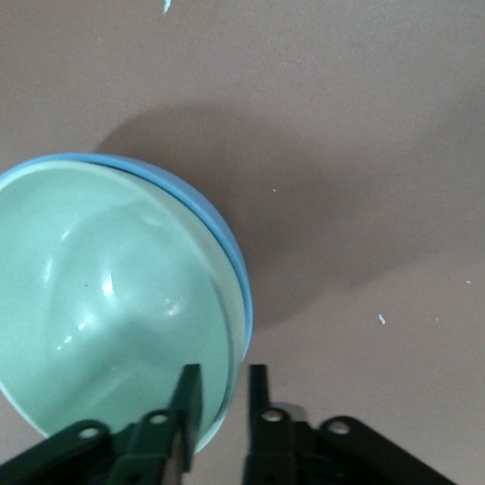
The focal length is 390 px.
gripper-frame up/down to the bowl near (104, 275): up by 4 cm
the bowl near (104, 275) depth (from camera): 21 cm
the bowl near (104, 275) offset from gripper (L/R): left by 7 cm
